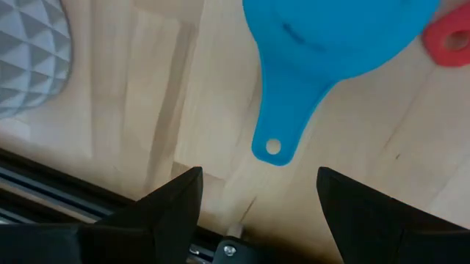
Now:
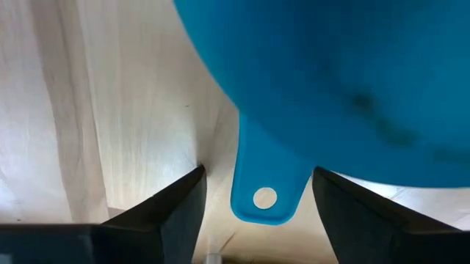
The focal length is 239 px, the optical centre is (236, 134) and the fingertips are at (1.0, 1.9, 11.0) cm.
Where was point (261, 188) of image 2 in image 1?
[271, 139]
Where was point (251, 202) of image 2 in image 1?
[265, 148]
